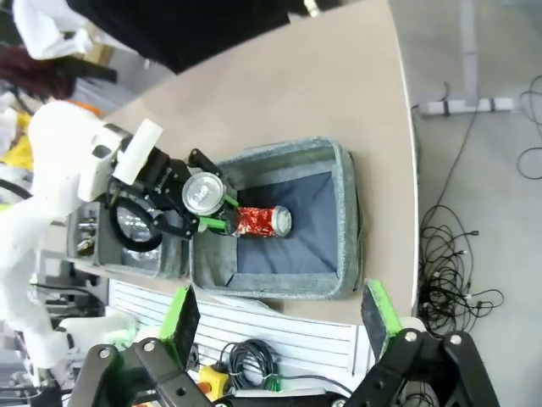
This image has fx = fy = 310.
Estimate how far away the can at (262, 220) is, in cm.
50.5
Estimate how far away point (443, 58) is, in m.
1.193
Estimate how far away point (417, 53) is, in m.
1.270
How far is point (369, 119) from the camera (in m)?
0.472
